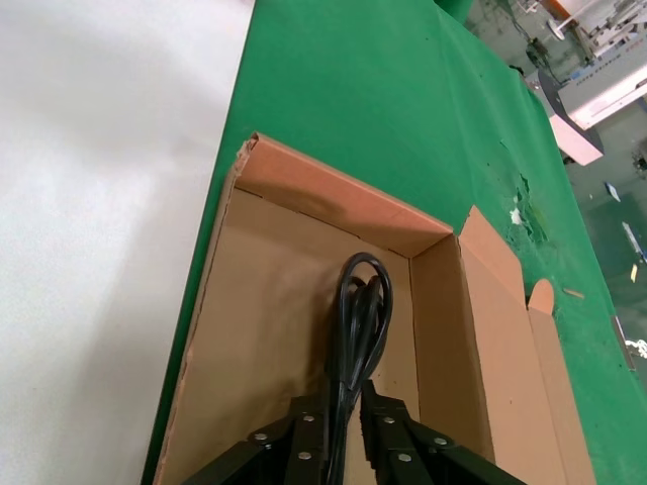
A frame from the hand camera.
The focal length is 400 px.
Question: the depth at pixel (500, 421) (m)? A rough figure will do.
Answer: approximately 0.26 m

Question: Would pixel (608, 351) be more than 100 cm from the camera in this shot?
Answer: no

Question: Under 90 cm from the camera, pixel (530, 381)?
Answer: yes

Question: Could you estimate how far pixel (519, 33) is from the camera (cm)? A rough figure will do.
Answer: approximately 413 cm

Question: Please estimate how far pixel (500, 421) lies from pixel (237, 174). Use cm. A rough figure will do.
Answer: approximately 23 cm

